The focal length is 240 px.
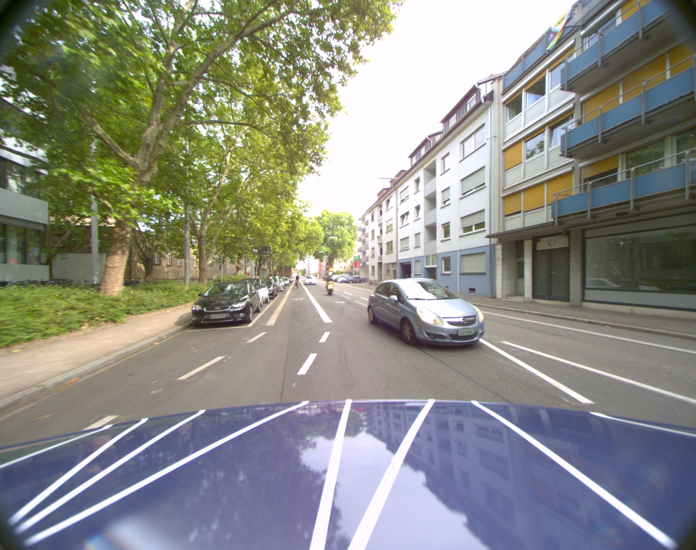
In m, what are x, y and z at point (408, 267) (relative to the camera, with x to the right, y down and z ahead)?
(7.11, -1.23, 29.42)

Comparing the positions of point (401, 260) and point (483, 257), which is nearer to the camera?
point (483, 257)

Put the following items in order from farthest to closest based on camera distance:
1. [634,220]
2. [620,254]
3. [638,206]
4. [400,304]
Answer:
[620,254], [634,220], [638,206], [400,304]

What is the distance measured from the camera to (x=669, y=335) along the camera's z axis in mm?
6534

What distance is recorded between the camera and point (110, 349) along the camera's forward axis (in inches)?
221

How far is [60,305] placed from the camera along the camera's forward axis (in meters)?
6.36

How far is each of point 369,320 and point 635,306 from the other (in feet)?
31.7

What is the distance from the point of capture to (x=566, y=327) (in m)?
8.14

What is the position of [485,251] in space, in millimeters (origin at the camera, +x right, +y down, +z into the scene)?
(8705, -1654, 15573)

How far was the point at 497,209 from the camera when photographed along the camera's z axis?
1465 centimetres

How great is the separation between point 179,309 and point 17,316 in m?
6.22

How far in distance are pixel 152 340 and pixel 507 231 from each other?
16870mm

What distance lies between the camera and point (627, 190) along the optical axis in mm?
7842

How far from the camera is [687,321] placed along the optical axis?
7588 millimetres

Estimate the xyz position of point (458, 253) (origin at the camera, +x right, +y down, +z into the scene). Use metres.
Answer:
(8.13, -1.82, 18.26)

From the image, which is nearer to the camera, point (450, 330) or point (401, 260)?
point (450, 330)

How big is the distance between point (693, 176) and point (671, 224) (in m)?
2.12

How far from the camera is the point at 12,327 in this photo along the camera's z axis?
508cm

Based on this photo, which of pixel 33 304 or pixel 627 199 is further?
pixel 627 199

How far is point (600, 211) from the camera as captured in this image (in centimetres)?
861

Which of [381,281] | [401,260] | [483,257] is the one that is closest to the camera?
[483,257]

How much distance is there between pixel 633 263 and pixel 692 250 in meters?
3.94

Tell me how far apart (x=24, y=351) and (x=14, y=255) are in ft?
68.2
